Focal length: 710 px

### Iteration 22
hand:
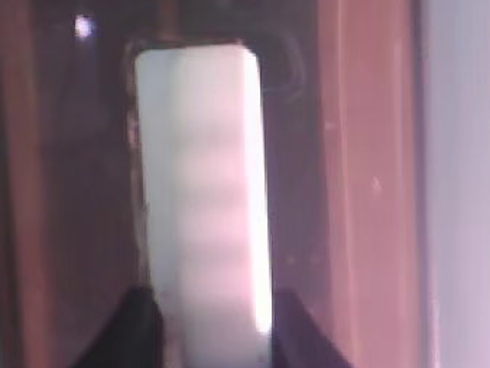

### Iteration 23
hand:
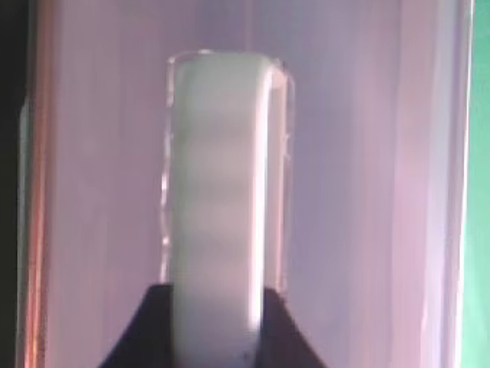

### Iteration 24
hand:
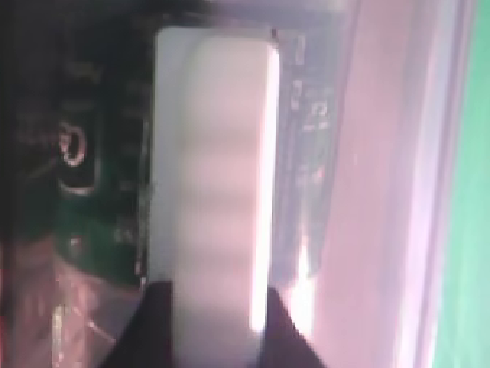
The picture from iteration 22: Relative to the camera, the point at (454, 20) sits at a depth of 12 centimeters.
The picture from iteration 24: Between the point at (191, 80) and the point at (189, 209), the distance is 2 centimeters.
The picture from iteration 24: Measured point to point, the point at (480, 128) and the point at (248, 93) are 35 centimeters apart.
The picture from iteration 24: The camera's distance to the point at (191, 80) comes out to 10 centimeters.
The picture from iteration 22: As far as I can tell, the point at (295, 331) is 10 centimeters from the camera.
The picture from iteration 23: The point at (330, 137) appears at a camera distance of 26 centimeters.
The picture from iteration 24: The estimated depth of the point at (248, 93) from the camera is 10 centimeters.
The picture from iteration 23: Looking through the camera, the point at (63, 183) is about 25 centimeters away.
